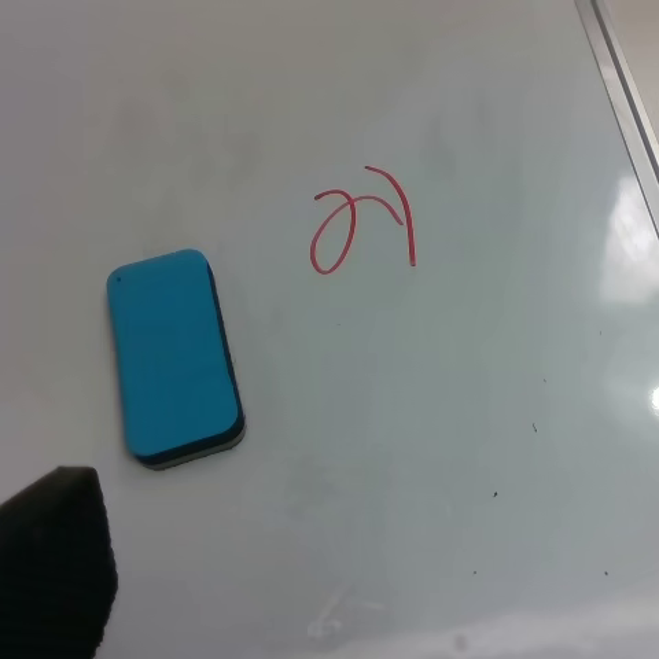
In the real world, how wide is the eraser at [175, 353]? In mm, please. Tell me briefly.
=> The physical width of the eraser at [175, 353] comes out to 52 mm.
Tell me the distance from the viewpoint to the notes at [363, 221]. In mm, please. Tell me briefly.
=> The camera is separated from the notes at [363, 221] by 458 mm.
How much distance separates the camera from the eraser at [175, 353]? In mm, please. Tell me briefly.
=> In this image, the depth of the eraser at [175, 353] is roughly 398 mm.
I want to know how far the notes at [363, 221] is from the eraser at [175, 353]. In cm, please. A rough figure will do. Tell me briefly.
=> The distance separating the notes at [363, 221] and the eraser at [175, 353] is roughly 13 cm.
